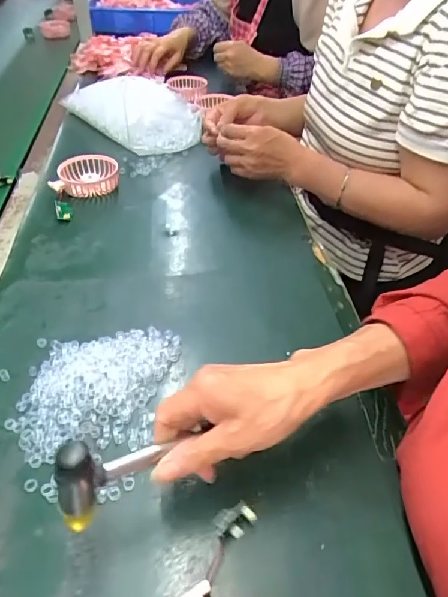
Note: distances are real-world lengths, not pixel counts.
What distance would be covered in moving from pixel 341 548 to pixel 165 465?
0.472 ft

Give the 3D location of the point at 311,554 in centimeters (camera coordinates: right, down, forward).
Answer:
(6.3, 18.4, 33.4)

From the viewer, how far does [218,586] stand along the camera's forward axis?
1.053 feet

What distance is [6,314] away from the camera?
50.6 centimetres

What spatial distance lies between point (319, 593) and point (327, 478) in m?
0.079

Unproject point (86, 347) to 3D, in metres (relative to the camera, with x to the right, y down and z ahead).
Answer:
(-0.137, 0.049, 0.457)

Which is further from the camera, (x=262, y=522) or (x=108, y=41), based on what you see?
(x=108, y=41)

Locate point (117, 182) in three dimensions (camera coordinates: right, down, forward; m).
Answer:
(-0.163, -0.179, 0.694)

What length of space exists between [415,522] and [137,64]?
1.097m

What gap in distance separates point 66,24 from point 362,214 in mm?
1255

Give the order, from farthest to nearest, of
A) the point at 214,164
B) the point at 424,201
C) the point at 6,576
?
1. the point at 214,164
2. the point at 424,201
3. the point at 6,576

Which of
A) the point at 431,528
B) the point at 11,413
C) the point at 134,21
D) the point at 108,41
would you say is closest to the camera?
the point at 431,528

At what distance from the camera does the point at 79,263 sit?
1.840 feet

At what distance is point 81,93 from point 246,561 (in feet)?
2.829

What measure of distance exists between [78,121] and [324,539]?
32.07 inches

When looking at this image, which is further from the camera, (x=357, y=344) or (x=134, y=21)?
(x=134, y=21)

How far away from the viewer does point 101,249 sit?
1.925 feet

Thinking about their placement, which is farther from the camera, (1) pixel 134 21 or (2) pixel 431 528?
(1) pixel 134 21

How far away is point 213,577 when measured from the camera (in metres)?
0.324

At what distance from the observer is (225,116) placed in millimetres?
713

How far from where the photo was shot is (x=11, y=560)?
334 mm

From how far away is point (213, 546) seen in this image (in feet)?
1.112

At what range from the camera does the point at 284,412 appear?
31.4 cm
